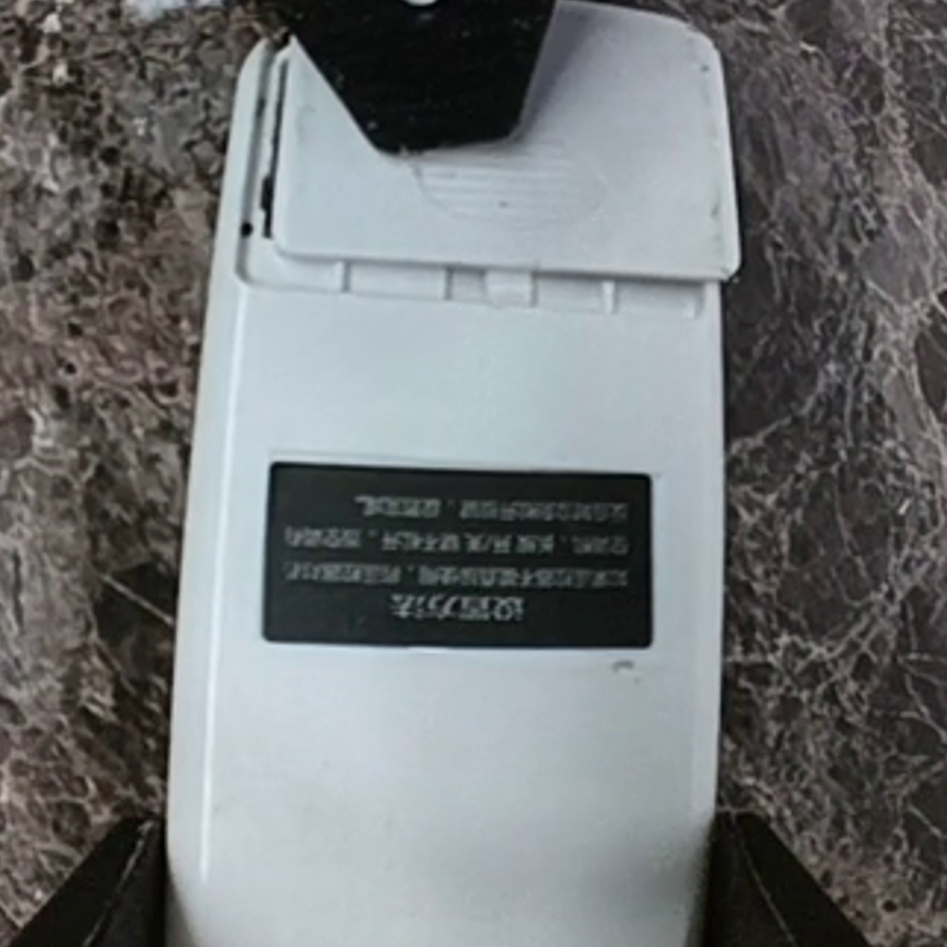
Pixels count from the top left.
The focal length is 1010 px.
For the small black label, the width is 0.6 in.
Measured from the camera, the small black label is 3.6 in away.
The span of the small black label along its longest direction is 1.4 in.
